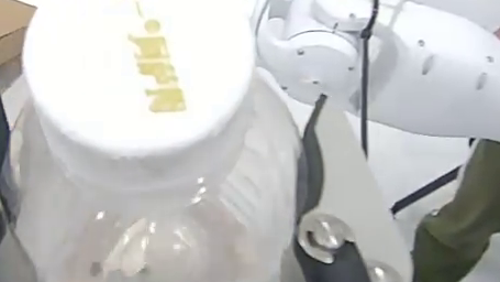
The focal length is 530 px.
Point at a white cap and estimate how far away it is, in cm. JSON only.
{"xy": [137, 65], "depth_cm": 8.7}
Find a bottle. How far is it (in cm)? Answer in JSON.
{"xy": [152, 150], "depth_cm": 8.0}
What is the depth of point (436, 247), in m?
1.19
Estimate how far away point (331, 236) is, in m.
0.09
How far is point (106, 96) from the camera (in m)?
0.08
